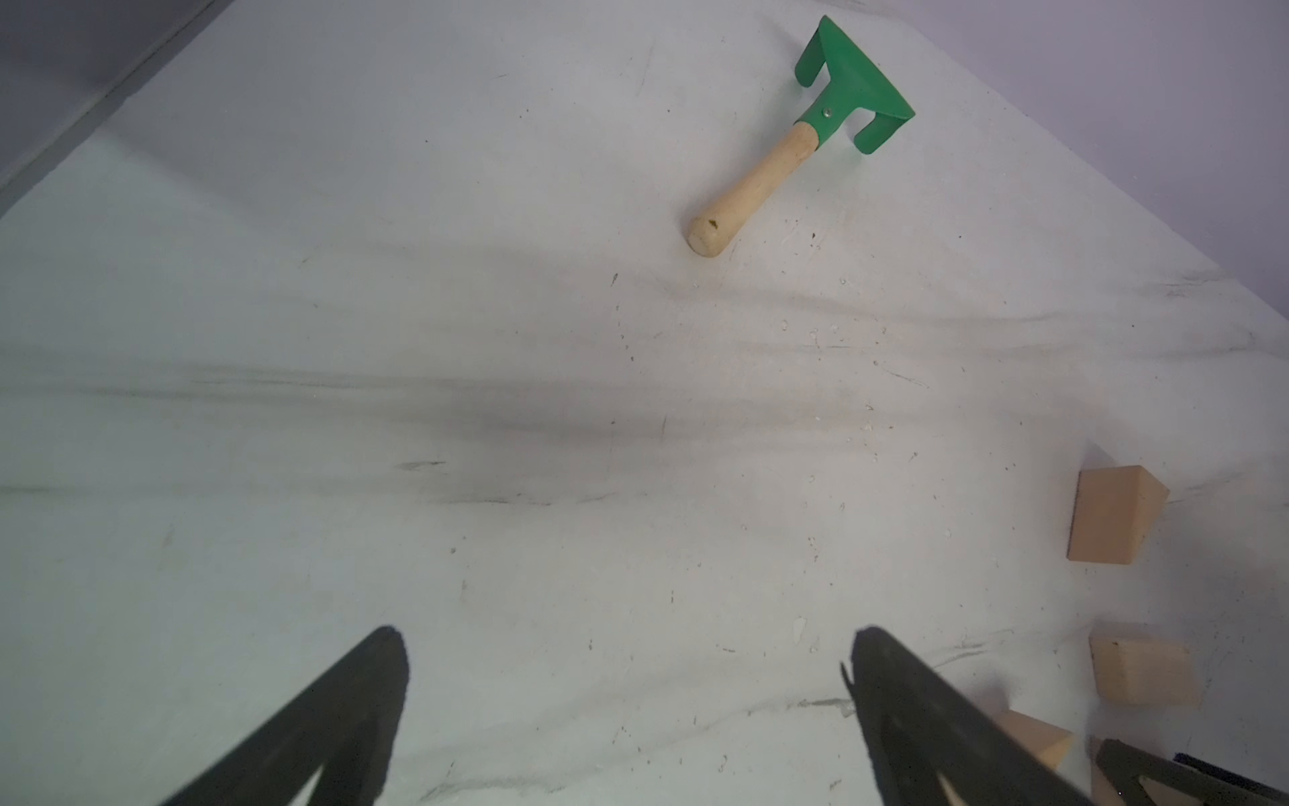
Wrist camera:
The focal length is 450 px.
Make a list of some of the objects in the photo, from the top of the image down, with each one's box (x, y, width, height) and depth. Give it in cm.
1. brown wooden block: [1067, 465, 102, 99]; 26.1 cm
2. brown wooden block: [1090, 635, 110, 72]; 24.7 cm
3. brown wooden block: [941, 711, 132, 95]; 21.3 cm

